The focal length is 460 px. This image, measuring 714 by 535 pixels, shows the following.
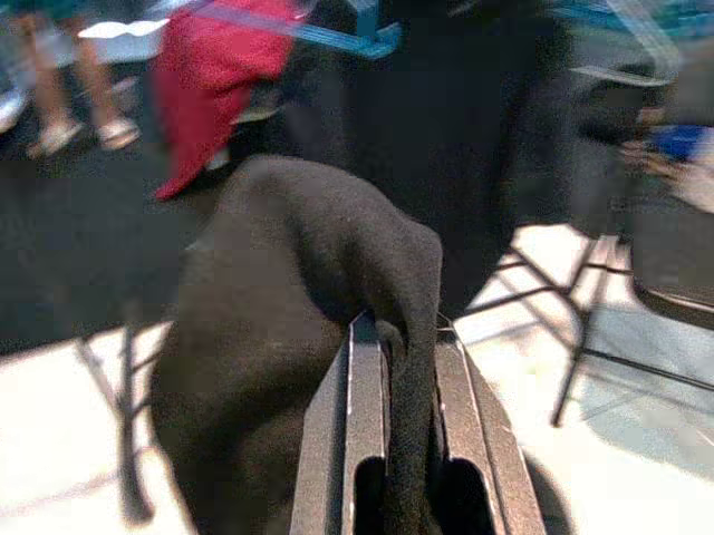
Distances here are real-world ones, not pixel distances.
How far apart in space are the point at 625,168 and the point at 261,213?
2.881 ft

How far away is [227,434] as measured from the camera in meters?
0.111

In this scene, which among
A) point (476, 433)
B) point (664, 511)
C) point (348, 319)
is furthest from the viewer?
point (664, 511)

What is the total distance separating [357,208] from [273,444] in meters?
0.060

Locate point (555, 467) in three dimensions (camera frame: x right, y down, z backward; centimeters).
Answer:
(37.3, 38.4, -85.3)

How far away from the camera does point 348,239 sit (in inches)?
4.05

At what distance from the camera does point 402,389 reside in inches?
2.86

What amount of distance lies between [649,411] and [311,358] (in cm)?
108.6

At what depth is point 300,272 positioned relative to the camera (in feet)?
0.378

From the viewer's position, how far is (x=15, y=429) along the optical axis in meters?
0.880

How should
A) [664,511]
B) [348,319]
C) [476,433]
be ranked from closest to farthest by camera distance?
[476,433] < [348,319] < [664,511]

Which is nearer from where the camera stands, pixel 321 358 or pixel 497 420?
pixel 497 420

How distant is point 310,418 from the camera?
0.069 metres

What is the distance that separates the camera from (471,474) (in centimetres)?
6.2

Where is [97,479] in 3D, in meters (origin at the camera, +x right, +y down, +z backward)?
(-0.475, 0.389, -0.814)

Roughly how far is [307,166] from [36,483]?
3.211ft

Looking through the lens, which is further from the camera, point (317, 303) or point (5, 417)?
point (5, 417)

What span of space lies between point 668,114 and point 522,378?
23.51 inches

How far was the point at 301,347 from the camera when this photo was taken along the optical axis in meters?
0.109

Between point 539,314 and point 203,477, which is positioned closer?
point 203,477

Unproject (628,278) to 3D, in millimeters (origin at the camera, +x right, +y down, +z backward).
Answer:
(469, 21, -780)

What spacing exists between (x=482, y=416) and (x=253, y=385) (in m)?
0.060

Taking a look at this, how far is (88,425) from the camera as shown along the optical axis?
0.892 meters
